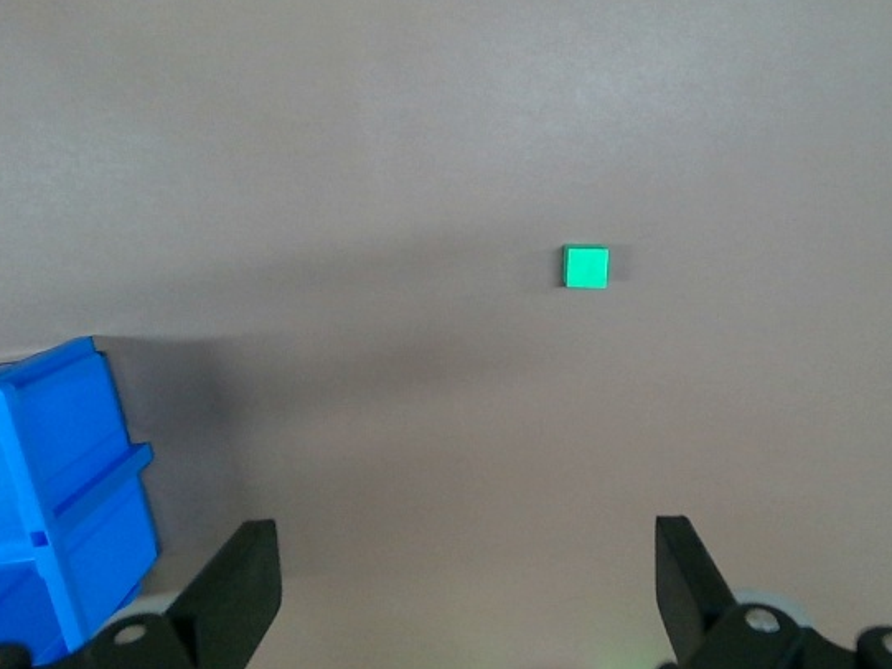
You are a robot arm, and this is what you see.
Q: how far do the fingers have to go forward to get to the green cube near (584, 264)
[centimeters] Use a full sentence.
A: The along-axis distance from the fingertips to the green cube near (584, 264) works out to 40.5 cm.
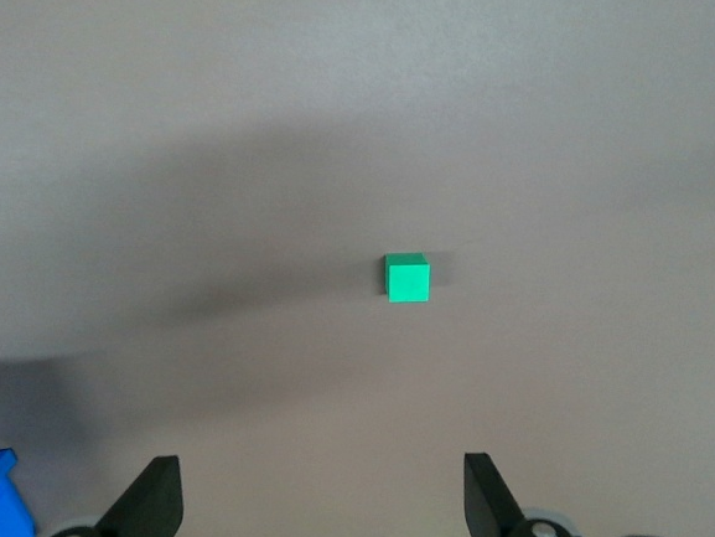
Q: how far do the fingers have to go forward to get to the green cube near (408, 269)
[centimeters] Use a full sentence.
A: The along-axis distance from the fingertips to the green cube near (408, 269) works out to 26.4 cm.
